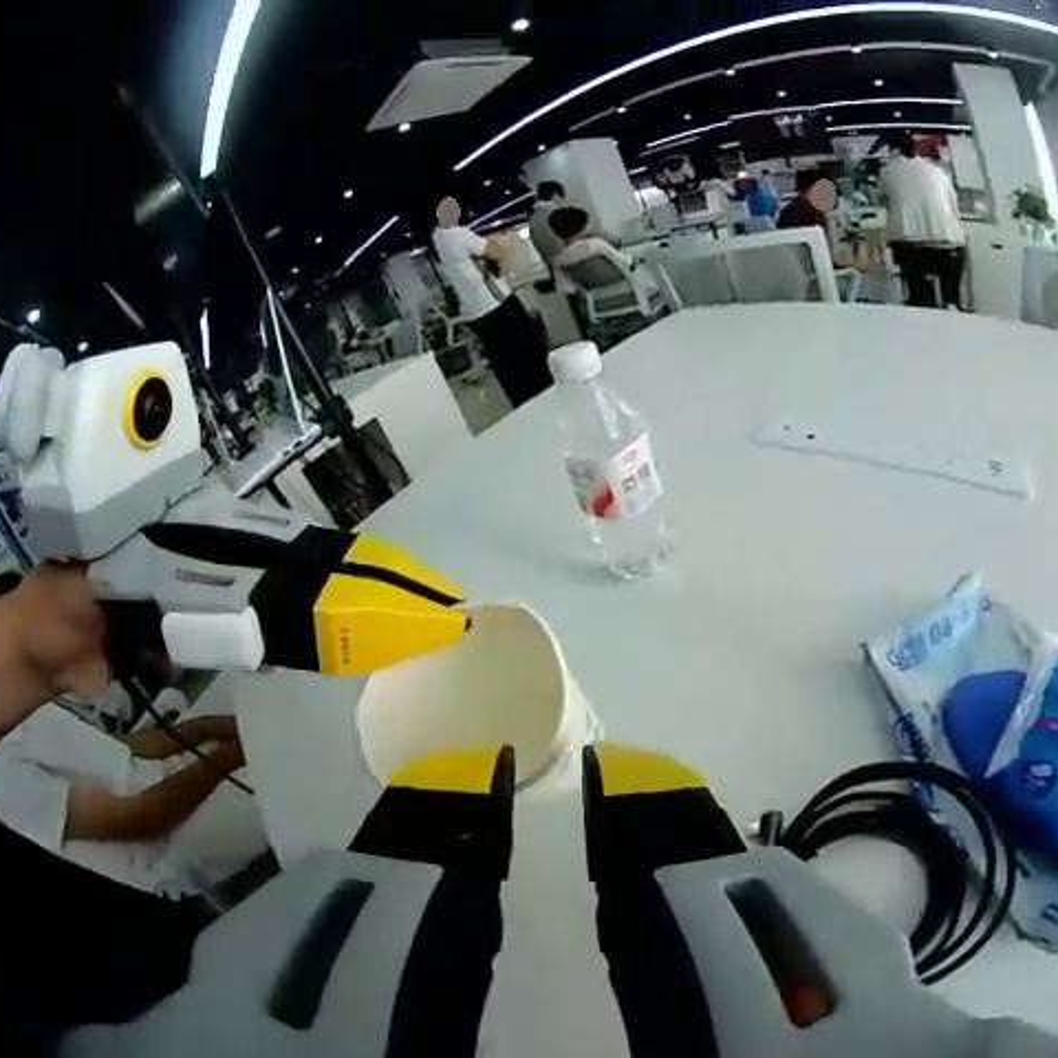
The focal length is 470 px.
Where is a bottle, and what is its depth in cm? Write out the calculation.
Pixel: (613, 474)
Edge pixels: (566, 471), (652, 450)
Size in the image = √((652 - 566)² + (471 - 450)²) = 89 px
Real size ≈ 6.2 cm
Depth = focal length · real size / size in the image = 470 · 6.2 / 89 = 32.7 cm
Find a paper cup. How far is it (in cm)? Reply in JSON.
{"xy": [413, 699], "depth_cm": 14.6}
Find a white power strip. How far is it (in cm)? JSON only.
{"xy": [926, 457], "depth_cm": 32.5}
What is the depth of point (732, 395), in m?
0.564
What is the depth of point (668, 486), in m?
0.454
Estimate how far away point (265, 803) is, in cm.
30.3
